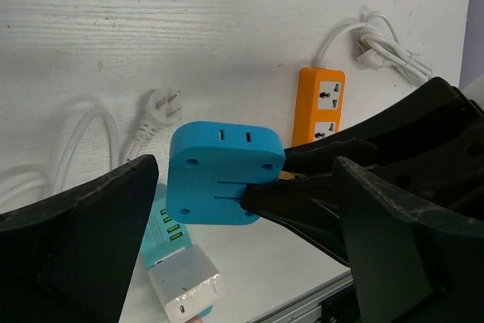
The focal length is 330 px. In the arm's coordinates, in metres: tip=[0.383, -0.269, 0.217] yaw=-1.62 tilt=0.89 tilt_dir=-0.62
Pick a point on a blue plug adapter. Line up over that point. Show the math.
Blue plug adapter: at (224, 172)
Spot straight below the gripper: (240, 162)
Offset right in the image ≈ -0.004 m
Offset up in the image ≈ -0.006 m
Image right, in the arm's axes = (cos(yaw), sin(yaw)) = (cos(-1.62), sin(-1.62)) = (-0.049, -0.999)
Image up, in the arm's axes = (-sin(yaw), cos(yaw)) = (0.999, -0.049)
Move = offset right · image right + offset up · image up = -0.004 · (-0.049, -0.999) + (-0.006) · (0.999, -0.049) = (-0.006, 0.004) m
Target = tip + move = (0.383, -0.269) + (-0.006, 0.004) = (0.377, -0.265) m
Distance to move = √((-0.006)² + 0.004²) = 0.007 m
Lined up already (within 0.02 m)? 0.007 < 0.02, so yes
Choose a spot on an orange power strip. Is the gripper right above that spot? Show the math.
Orange power strip: at (318, 118)
Spot straight below the gripper: (240, 162)
Offset right in the image ≈ 0.204 m
Offset up in the image ≈ -0.015 m (measured parallel to the ground, though from here the point appears above the landing spot)
Image right, in the arm's axes = (cos(yaw), sin(yaw)) = (cos(-1.62), sin(-1.62)) = (-0.049, -0.999)
Image up, in the arm's axes = (-sin(yaw), cos(yaw)) = (0.999, -0.049)
Move = offset right · image right + offset up · image up = 0.204 · (-0.049, -0.999) + (-0.015) · (0.999, -0.049) = (-0.025, -0.203) m
Target = tip + move = (0.383, -0.269) + (-0.025, -0.203) = (0.358, -0.472) m
Distance to move = √((-0.025)² + (-0.203)²) = 0.205 m
Lined up (within 0.02 m)? 0.205 ≥ 0.02, so no
